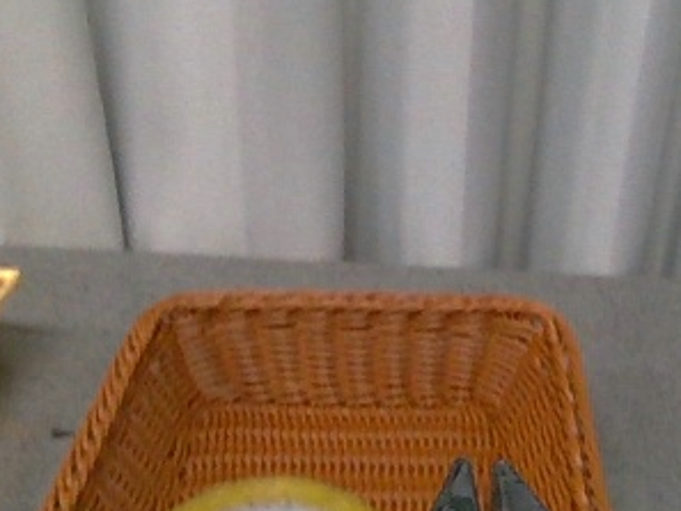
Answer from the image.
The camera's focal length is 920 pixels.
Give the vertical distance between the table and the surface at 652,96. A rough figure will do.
Approx. 14cm

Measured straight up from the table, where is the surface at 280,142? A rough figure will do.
Approx. 10cm

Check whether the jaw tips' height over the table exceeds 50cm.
No

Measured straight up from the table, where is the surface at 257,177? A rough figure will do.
Approx. 7cm

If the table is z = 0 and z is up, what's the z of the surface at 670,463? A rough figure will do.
Approx. 0cm

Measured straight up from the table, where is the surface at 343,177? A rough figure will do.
Approx. 6cm

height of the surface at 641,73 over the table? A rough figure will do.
Approx. 15cm

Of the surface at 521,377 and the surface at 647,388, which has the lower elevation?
The surface at 647,388

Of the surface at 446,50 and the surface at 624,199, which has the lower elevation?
The surface at 624,199

